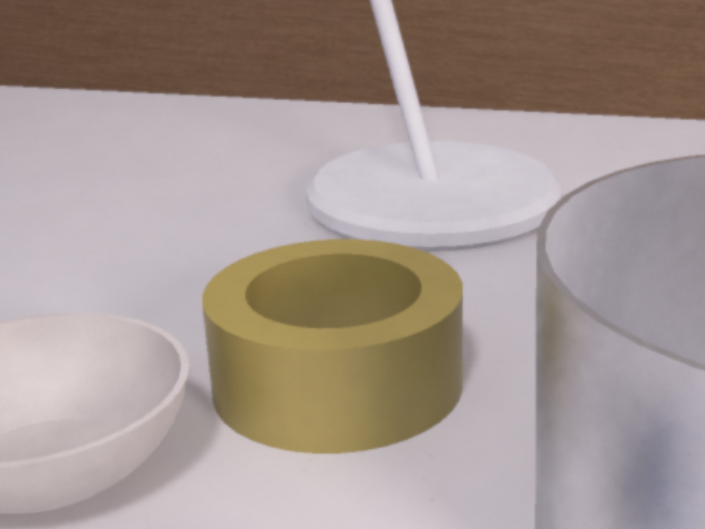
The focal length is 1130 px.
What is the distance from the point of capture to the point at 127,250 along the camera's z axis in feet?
2.185

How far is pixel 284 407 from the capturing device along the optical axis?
1.501 feet

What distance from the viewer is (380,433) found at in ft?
1.515

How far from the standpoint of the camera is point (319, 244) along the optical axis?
54.0 centimetres

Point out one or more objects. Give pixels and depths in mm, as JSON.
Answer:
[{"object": "bowl", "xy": [26, 410], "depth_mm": 489}]

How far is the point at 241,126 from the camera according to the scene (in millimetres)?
883

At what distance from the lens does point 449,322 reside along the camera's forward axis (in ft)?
1.537

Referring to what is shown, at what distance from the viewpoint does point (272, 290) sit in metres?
0.521

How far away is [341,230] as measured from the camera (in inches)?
26.20
